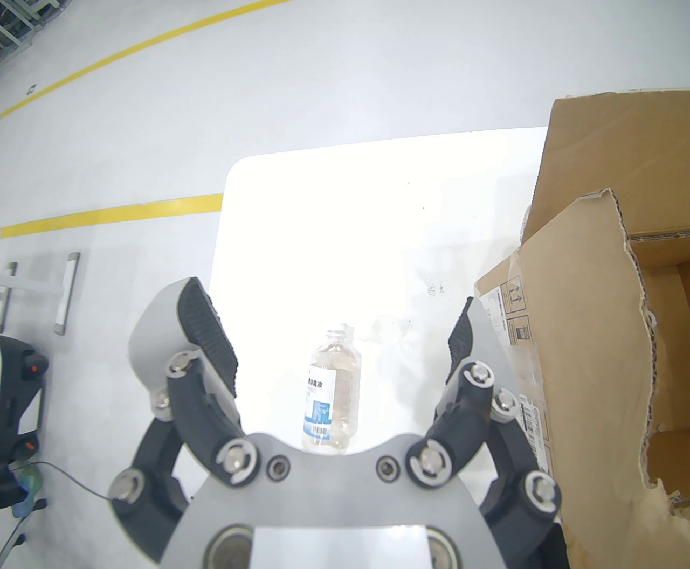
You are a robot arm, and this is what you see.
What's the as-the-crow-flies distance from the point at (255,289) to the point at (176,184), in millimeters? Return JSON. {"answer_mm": 1299}
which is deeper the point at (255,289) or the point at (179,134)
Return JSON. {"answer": "point at (179,134)"}
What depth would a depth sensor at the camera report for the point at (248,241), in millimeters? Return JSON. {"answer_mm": 492}
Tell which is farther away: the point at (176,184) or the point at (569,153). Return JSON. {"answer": "point at (176,184)"}
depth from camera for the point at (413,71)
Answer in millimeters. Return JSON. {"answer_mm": 1204}
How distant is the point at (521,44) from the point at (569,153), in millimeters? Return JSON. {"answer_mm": 1576}
